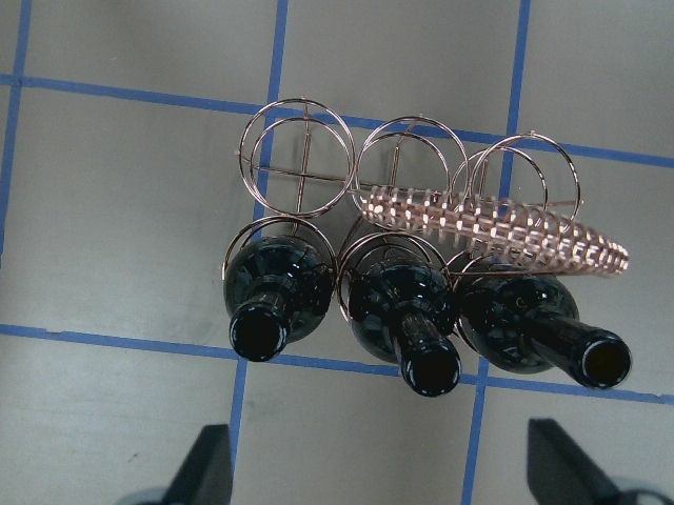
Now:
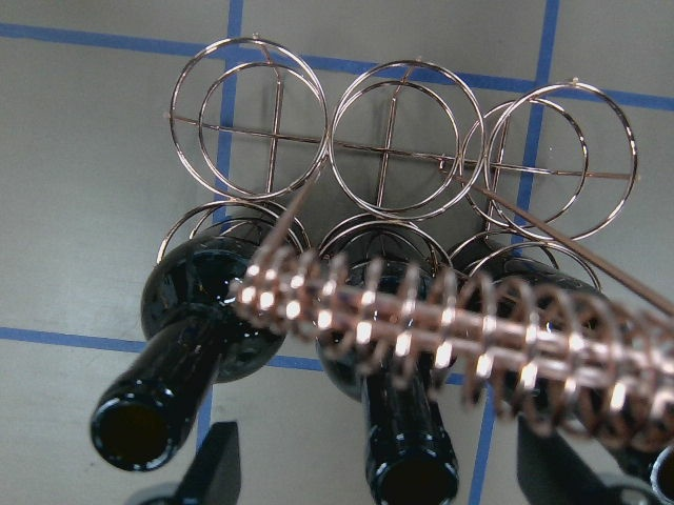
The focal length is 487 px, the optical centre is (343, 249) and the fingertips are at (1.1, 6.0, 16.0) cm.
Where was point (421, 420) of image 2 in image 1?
[434, 334]
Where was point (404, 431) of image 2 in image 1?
[424, 338]
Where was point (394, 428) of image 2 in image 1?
[416, 340]
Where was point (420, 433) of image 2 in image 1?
[435, 340]
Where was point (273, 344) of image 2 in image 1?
[315, 319]
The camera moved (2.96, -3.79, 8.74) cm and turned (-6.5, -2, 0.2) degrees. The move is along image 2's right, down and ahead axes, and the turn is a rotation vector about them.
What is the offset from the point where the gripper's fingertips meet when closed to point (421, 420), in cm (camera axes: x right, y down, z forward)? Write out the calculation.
Match in image 1: (434, 334)
Lens distortion: small
With the camera's turn undone = (434, 334) rotated by (6.5, 2, -0.2) degrees = (451, 278)
Shift in y = 278 − 420 = -142 px
Pixels from centre = 278 − 249 = 29 px
Depth = (focal length × move down − pixels from centre × move ahead) ÷ shift = (487 × (-3.79) − 29 × 8.74) ÷ (-142) = (-1845.73 − 253.46) ÷ (-142) = -2099.19 ÷ (-142) = 14.8 cm
Right of the camera = (x − centre x) × depth ÷ focal length = (421 − 343) × 14.8 ÷ 487 = 2.4 cm
Down from the camera = (y − centre y) × depth ÷ focal length = (420 − 249) × 14.8 ÷ 487 = 5.2 cm
From the fingertips = (right, down, depth) − fingertips = (2.4, 5.2, 14.8) − (1.1, 6.0, 16.0) = (1.3, -0.8, -1.2) cm
Is that point where the fingertips would close? yes
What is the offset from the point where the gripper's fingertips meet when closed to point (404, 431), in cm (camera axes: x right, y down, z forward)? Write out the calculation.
Match in image 1: (424, 338)
Lens distortion: small
With the camera's turn undone = (424, 338) rotated by (6.5, 2, -0.2) degrees = (441, 282)
Shift in y = 282 − 431 = -149 px
Pixels from centre = 282 − 249 = 33 px
Depth = (focal length × move down − pixels from centre × move ahead) ÷ shift = (487 × (-3.79) − 33 × 8.74) ÷ (-149) = (-1845.73 − 288.42) ÷ (-149) = -2134.15 ÷ (-149) = 14.3 cm
Right of the camera = (x − centre x) × depth ÷ focal length = (404 − 343) × 14.3 ÷ 487 = 1.8 cm
Down from the camera = (y − centre y) × depth ÷ focal length = (431 − 249) × 14.3 ÷ 487 = 5.3 cm
From the fingertips = (right, down, depth) − fingertips = (1.8, 5.3, 14.3) − (1.1, 6.0, 16.0) = (0.7, -0.7, -1.7) cm
Is that point where the fingertips would close? yes
